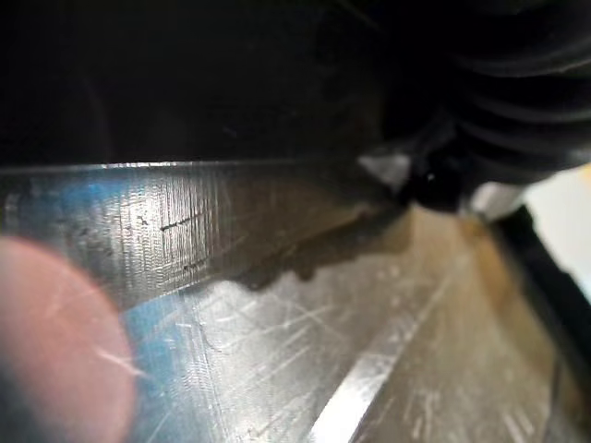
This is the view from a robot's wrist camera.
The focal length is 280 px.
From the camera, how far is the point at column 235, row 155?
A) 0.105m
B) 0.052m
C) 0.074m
C) 0.074m
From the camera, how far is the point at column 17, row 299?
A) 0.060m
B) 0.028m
A) 0.060m
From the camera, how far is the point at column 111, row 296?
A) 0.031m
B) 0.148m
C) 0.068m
C) 0.068m
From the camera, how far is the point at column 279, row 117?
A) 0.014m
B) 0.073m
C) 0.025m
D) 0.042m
B) 0.073m
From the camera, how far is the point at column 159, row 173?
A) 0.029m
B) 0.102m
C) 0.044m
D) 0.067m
D) 0.067m
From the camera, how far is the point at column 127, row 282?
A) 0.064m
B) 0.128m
A) 0.064m
